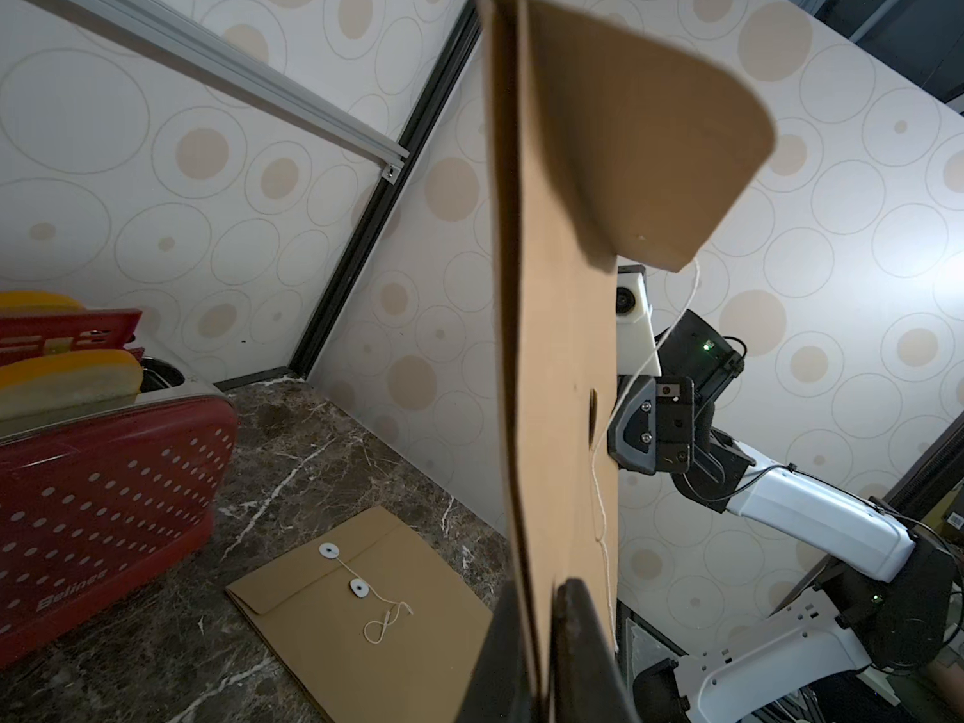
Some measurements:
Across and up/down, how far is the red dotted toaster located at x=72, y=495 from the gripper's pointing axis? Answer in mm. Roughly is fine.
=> 319 to the left, 121 down
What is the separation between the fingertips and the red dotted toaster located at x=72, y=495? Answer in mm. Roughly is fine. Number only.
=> 376
